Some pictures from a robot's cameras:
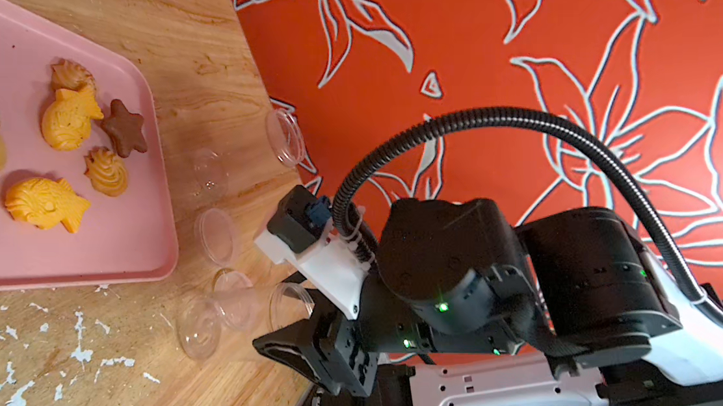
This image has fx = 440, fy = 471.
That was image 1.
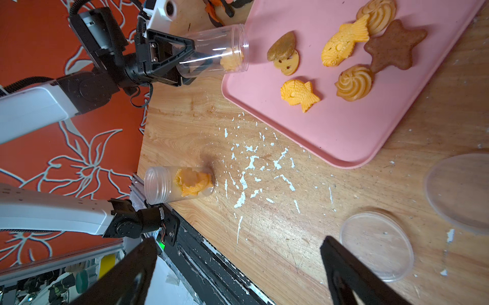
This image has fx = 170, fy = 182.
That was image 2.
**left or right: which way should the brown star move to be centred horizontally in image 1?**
Right

